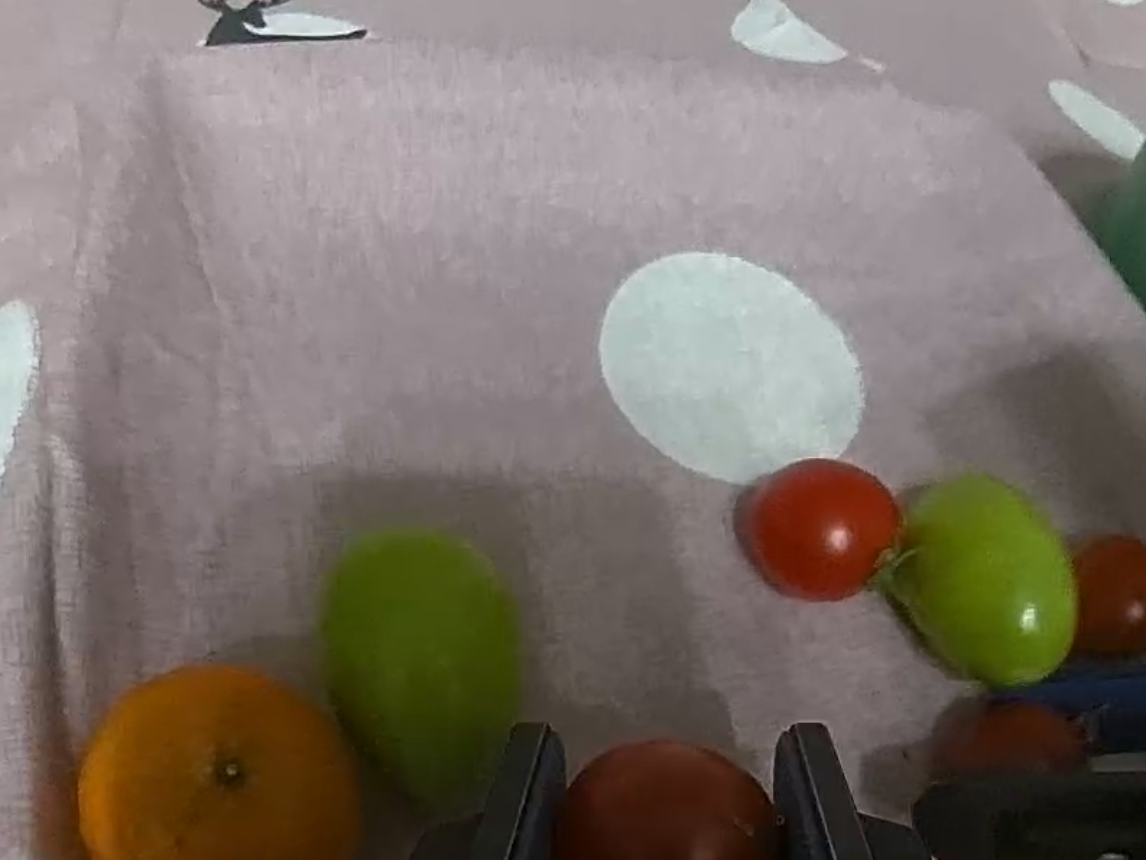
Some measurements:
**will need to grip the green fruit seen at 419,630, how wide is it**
0.031 metres

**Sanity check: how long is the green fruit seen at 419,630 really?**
0.044 metres

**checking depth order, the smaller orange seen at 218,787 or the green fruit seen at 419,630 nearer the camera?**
The smaller orange

